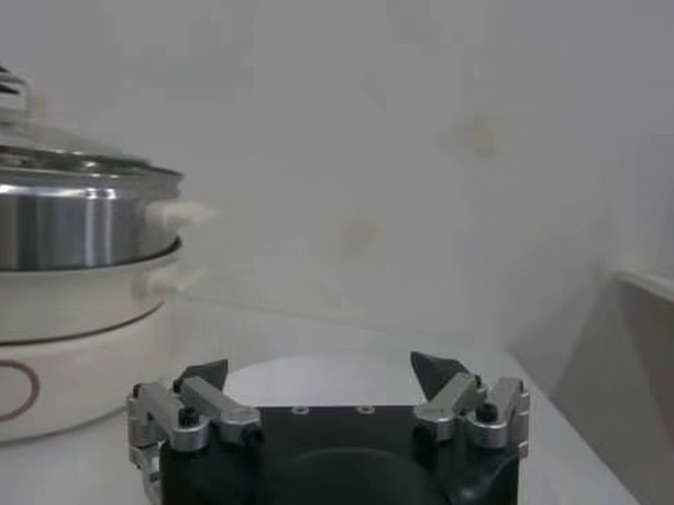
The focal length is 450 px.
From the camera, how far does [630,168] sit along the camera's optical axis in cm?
69.6

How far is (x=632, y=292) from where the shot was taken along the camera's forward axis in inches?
28.60

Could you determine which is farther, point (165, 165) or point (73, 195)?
point (165, 165)

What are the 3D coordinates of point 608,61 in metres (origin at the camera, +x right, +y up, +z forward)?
(0.381, 0.269, 0.669)

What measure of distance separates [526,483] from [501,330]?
357mm

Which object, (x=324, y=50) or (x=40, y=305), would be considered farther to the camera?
(x=324, y=50)

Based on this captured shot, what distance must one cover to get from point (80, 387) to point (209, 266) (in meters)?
0.37

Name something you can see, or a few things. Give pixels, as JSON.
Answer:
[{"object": "cover", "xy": [10, 143]}]

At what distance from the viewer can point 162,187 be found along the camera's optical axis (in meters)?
0.40

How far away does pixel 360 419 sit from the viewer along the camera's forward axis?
16.1 cm

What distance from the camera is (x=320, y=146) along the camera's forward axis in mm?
689

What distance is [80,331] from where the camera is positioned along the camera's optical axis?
0.35 meters

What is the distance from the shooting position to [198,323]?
2.099 feet

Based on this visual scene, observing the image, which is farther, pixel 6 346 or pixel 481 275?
pixel 481 275

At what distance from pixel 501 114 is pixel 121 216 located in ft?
1.81

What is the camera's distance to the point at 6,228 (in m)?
0.30

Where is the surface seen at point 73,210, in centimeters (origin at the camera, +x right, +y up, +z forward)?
(-20.1, 3.2, 32.9)

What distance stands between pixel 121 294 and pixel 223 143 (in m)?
0.38
